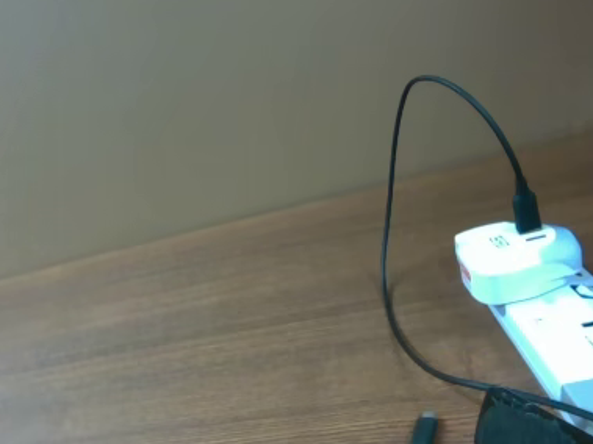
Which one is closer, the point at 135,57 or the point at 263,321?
the point at 263,321

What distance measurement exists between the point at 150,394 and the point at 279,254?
8.06 inches

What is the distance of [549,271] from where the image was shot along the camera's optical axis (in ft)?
1.102

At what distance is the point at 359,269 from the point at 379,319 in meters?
0.077

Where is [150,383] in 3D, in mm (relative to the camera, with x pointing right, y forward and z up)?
(-118, 399, -131)

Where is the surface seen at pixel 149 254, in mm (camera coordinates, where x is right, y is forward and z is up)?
(-186, 623, -41)

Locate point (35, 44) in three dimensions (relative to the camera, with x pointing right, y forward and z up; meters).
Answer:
(-0.296, 0.543, 0.202)

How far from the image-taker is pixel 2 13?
52.7 centimetres

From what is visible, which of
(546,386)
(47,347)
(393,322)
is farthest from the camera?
(47,347)

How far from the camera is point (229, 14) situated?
0.537 m

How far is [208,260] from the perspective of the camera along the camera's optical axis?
0.564m

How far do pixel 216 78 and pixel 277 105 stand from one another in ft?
0.248

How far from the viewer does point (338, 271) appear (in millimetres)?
476

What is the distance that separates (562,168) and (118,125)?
484 millimetres

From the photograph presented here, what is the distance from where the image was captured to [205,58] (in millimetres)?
557

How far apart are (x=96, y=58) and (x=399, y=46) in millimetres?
335

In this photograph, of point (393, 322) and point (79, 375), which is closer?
point (393, 322)

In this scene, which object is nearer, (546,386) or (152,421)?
(546,386)

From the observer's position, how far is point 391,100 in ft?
1.917

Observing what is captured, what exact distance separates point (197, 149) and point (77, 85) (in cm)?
15.9

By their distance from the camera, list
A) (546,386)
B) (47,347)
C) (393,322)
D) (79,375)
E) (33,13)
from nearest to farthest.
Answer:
(546,386) < (393,322) < (79,375) < (47,347) < (33,13)

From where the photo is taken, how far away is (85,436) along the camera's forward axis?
0.361 m

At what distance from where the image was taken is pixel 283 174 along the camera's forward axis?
24.51 inches
